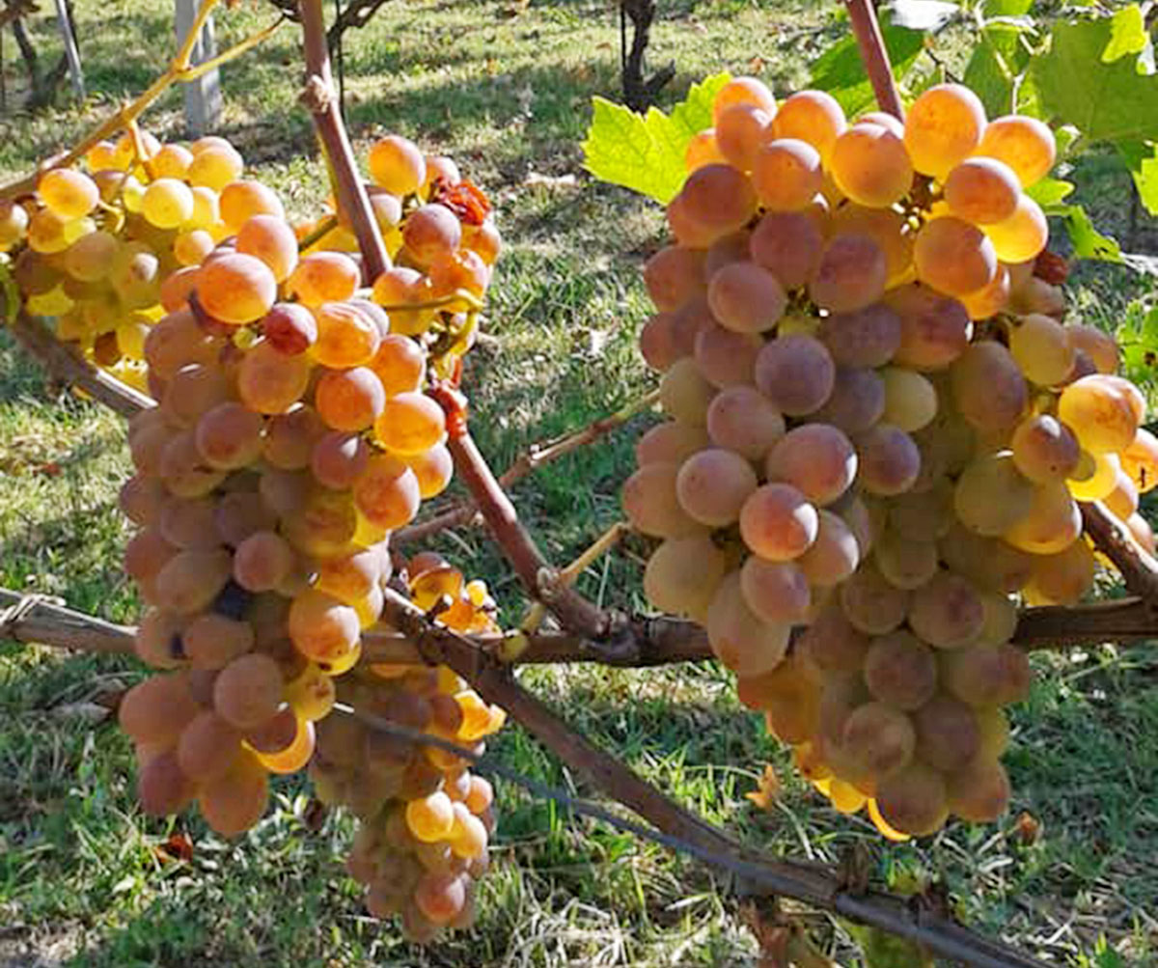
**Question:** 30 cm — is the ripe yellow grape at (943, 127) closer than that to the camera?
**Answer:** no

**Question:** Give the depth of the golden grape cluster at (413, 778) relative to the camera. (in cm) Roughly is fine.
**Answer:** The depth is 75 cm.

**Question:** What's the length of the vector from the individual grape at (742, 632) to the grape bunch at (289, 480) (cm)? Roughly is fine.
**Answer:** Straight line: 14 cm.

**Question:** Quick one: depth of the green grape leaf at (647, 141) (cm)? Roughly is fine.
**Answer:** Maybe 63 cm.

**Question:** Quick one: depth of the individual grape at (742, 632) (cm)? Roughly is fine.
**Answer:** I'd say 52 cm.

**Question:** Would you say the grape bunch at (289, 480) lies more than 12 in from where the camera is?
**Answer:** yes

